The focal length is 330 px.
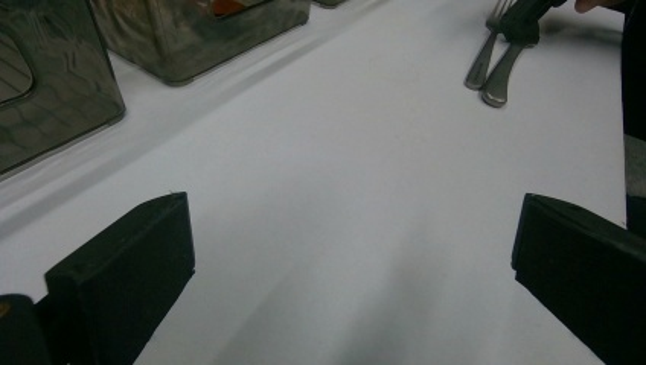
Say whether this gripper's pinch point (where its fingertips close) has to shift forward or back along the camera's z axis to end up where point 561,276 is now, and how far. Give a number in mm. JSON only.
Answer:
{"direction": "back", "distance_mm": 42}

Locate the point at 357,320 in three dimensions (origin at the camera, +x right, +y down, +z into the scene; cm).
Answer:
(1.3, 5.4, 13.0)

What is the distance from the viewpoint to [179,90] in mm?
209

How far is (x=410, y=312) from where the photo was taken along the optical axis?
0.14m

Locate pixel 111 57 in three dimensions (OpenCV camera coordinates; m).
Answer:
(-0.142, -0.085, 0.221)

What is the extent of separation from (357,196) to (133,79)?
6.33 inches

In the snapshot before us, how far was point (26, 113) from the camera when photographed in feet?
0.47

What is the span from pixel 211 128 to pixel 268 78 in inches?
2.51

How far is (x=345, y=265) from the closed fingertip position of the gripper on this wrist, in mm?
43

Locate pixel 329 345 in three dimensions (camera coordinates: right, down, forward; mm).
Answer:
(3, 61, 123)

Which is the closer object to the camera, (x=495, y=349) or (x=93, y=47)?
(x=495, y=349)

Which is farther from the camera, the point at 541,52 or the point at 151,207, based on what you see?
the point at 541,52

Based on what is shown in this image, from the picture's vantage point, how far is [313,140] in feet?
0.64

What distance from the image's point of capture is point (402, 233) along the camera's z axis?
160mm

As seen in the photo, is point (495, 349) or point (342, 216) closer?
point (495, 349)

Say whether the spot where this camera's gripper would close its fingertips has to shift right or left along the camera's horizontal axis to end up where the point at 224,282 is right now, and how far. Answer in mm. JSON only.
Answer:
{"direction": "left", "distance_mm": 49}

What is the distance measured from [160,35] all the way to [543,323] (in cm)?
23.7

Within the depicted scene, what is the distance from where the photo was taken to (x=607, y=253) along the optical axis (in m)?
0.06

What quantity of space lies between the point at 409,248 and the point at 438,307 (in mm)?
29

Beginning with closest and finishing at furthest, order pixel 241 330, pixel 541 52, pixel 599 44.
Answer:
pixel 241 330 < pixel 541 52 < pixel 599 44

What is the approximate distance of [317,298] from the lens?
134 mm

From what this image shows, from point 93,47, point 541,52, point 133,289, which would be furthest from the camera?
point 541,52

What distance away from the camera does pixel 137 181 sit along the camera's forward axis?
0.16m

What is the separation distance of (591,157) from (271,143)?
0.21 metres

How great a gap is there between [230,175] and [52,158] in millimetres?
86

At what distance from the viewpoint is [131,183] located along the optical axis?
159 millimetres

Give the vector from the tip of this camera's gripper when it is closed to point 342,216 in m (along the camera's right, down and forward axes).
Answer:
(0.000, 0.009, 0.048)
